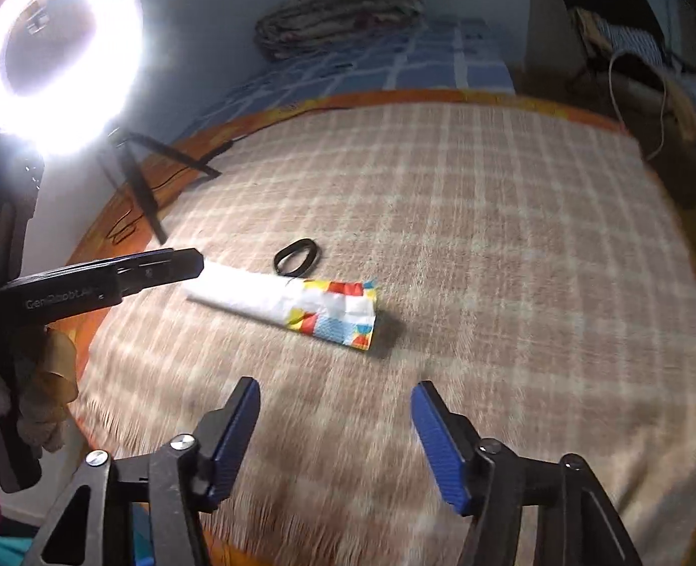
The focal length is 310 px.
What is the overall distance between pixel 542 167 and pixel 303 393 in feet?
1.025

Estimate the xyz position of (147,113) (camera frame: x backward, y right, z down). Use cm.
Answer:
(-75.6, -65.2, -58.2)

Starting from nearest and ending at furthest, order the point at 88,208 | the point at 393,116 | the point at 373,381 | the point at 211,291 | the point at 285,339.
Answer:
the point at 373,381
the point at 285,339
the point at 211,291
the point at 393,116
the point at 88,208

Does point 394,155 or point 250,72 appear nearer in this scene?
point 394,155

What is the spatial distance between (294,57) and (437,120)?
110.1 cm

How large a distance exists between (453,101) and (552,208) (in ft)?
0.868

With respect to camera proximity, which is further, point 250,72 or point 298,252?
point 250,72

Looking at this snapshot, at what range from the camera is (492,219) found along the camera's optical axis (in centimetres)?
23.8

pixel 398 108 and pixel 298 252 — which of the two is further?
pixel 398 108

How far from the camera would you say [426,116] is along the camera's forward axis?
0.355m

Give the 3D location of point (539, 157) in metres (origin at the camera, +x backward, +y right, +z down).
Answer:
(-0.271, 0.211, -0.140)

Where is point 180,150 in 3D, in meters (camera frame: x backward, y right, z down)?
(-0.637, -0.411, -0.339)

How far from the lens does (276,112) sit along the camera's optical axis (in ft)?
1.780

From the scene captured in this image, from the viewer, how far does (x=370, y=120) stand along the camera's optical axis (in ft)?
1.244

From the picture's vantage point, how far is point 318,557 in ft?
0.430

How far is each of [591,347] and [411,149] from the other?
27.0 centimetres

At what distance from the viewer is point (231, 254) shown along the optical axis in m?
0.299

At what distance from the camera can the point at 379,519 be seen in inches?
5.44

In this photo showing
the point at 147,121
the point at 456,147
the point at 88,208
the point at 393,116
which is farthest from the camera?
the point at 147,121

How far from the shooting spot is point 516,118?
0.313 m

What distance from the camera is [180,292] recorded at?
0.292 metres

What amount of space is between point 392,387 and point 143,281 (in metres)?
0.160

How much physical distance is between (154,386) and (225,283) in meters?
0.121
